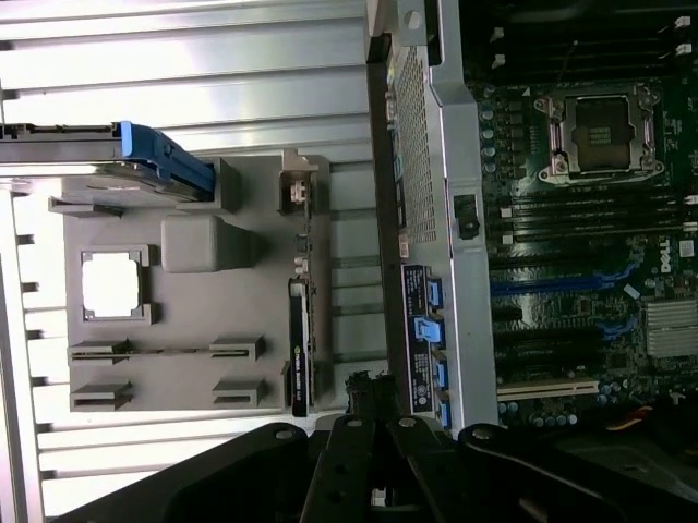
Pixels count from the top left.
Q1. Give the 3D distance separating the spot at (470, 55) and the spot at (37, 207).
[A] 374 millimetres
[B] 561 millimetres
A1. A

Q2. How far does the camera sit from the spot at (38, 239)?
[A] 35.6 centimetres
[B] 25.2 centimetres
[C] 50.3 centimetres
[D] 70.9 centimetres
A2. A

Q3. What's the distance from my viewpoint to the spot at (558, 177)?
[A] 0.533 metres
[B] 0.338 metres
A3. B

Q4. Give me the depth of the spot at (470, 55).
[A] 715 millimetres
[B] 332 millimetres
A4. B

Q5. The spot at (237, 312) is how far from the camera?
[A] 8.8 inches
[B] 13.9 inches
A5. B

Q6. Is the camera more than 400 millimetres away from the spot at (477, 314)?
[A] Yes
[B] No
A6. B

